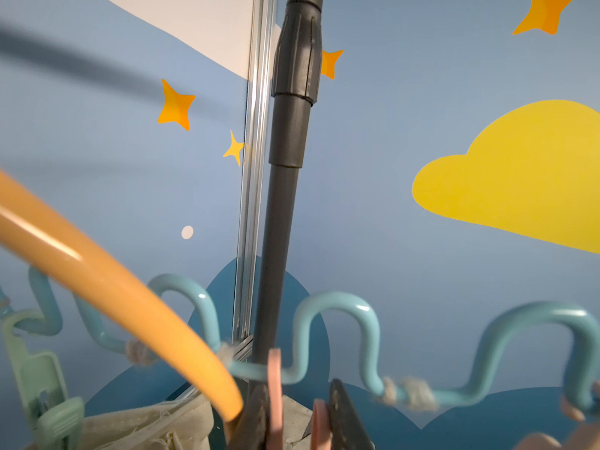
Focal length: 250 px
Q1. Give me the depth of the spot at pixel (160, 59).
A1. About 34.7 centimeters

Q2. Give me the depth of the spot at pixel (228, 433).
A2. About 7.2 centimeters

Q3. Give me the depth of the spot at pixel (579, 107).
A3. About 32.8 centimeters

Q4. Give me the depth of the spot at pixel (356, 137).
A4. About 45.5 centimeters

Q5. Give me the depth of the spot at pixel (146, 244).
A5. About 38.2 centimeters

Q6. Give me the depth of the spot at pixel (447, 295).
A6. About 42.5 centimeters

